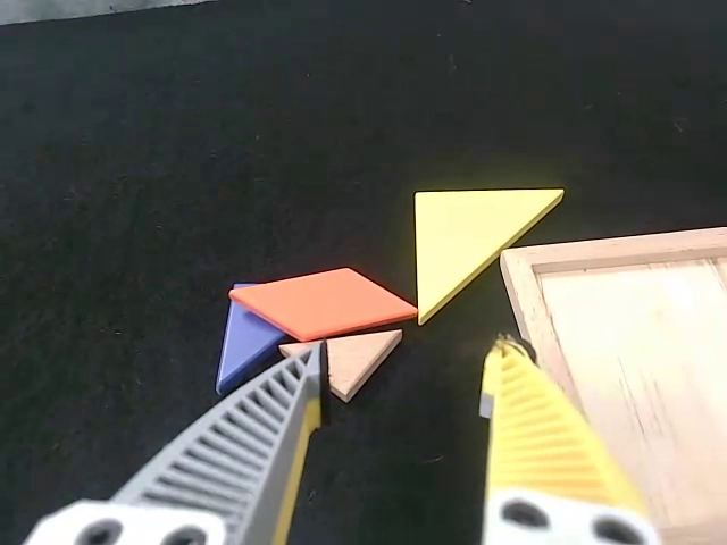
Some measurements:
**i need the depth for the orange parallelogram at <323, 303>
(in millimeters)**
203 millimeters.

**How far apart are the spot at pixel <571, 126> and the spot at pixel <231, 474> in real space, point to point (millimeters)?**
247 millimeters.

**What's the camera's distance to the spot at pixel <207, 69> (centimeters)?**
32.9 centimeters.

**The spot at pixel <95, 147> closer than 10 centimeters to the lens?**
Nope.

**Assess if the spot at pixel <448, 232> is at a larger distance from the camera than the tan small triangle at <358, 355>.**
Yep.

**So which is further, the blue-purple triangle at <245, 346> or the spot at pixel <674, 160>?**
The spot at pixel <674, 160>.

